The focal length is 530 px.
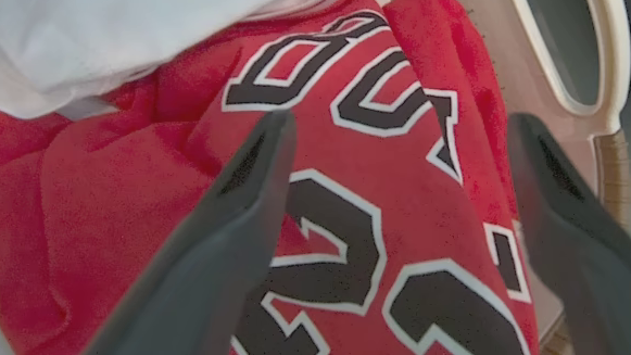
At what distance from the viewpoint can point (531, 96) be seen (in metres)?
0.211

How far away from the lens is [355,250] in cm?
13.9

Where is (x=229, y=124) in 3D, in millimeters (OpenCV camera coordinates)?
(-23, -15, 151)

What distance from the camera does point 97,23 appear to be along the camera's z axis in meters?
0.144

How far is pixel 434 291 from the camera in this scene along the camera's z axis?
0.130m

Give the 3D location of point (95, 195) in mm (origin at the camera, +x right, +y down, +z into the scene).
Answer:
(-59, 4, 154)

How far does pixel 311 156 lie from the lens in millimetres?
143

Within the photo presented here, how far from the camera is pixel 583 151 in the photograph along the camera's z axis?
20.2 cm

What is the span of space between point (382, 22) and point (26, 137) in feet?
0.374

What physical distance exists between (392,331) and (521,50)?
13.3 cm

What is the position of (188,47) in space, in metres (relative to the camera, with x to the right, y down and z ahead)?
(-0.037, -0.038, 0.156)

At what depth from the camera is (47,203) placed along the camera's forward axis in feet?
0.512

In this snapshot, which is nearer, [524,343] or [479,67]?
[524,343]

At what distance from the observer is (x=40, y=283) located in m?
0.167

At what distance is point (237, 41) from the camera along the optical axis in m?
0.165

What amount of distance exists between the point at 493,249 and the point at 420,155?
32 mm

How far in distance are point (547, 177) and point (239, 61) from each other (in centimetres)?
10.2

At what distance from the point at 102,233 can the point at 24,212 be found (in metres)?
0.027

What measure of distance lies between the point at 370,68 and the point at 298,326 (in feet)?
0.242
